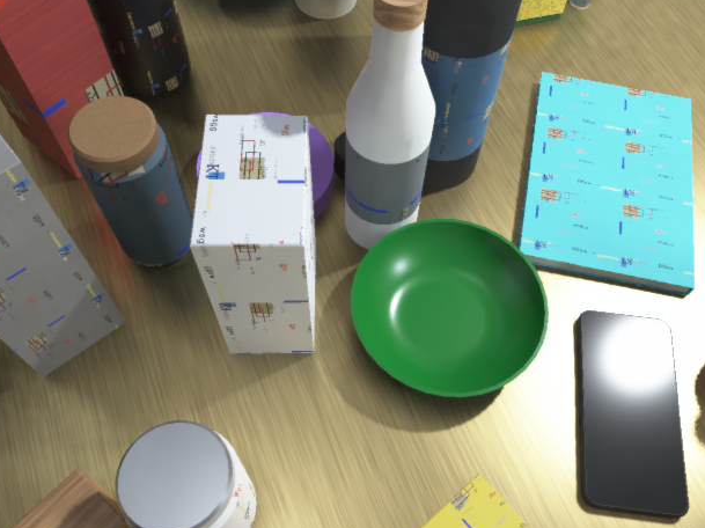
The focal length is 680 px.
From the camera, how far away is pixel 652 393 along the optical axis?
1.615ft

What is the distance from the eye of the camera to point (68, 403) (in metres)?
0.492

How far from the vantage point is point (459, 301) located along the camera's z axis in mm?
533

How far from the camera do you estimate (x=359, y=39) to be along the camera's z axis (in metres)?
0.682

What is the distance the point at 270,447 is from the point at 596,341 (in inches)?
10.15

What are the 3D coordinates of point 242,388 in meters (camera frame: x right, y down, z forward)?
(-0.081, 0.092, 0.499)

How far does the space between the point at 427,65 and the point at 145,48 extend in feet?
0.842

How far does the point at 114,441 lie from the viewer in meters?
0.479

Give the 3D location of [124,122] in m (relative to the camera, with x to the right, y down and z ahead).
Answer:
(-0.148, -0.092, 0.447)

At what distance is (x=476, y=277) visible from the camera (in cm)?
54.1

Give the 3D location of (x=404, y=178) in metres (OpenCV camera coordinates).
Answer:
(0.037, -0.060, 0.478)

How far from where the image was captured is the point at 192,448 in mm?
377

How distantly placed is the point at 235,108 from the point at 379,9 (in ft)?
0.937

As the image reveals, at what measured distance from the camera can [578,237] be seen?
0.554m

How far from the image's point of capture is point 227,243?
0.377 meters
